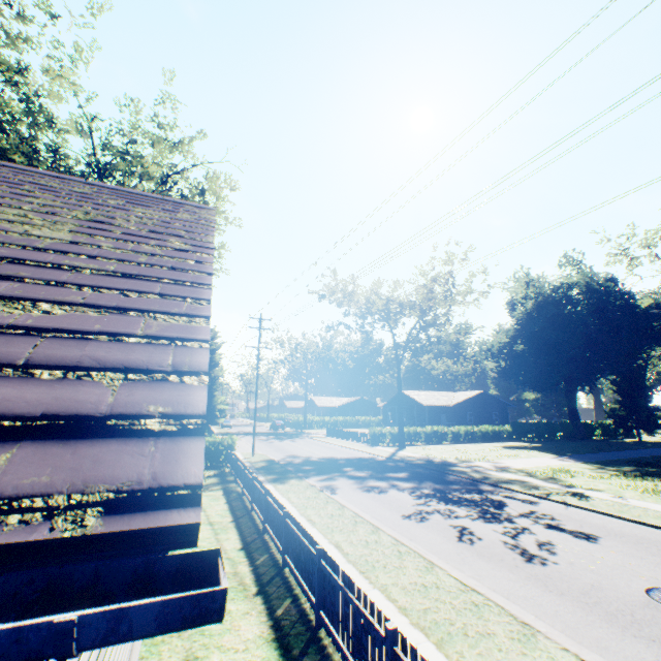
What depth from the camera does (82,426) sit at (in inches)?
49.9

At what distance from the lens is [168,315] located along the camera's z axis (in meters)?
2.24

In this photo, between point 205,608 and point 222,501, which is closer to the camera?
point 205,608

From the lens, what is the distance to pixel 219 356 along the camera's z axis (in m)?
49.6

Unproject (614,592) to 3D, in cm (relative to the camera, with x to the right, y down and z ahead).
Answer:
(615, 568, 717)

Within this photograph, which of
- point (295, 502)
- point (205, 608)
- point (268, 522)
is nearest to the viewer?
point (205, 608)

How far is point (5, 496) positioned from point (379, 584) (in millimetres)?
8314

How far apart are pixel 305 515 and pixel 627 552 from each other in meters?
9.57

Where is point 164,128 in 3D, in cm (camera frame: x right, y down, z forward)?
(-1132, -1378, 2256)

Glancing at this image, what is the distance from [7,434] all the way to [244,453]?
29.3 meters

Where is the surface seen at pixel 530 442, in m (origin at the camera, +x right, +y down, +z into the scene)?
(24.62, 13.81, 40.72)

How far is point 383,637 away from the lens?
4.09 meters

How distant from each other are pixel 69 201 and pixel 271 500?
29.8 feet

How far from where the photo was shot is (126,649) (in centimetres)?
364

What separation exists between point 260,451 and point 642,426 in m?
49.0

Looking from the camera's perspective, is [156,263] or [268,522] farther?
[268,522]

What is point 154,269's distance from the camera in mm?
2953

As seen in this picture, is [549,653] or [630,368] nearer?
[549,653]

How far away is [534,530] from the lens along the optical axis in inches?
427

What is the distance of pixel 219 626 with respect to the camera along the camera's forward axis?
596 cm

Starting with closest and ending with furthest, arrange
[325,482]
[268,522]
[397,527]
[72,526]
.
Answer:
[72,526]
[268,522]
[397,527]
[325,482]

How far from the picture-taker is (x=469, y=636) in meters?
5.58

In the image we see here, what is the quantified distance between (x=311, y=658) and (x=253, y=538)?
533 cm
